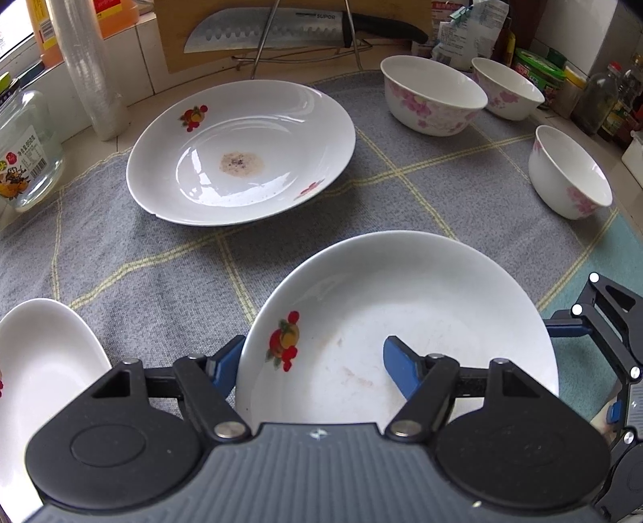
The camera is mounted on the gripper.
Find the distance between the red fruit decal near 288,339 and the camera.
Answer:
15.0 centimeters
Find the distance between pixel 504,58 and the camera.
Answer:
33.5 centimeters
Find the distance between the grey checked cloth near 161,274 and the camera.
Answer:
18.1 centimeters
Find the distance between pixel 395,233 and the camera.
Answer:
15.6 centimeters
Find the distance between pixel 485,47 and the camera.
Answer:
31.7 centimeters
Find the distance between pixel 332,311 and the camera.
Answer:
16.3 centimeters
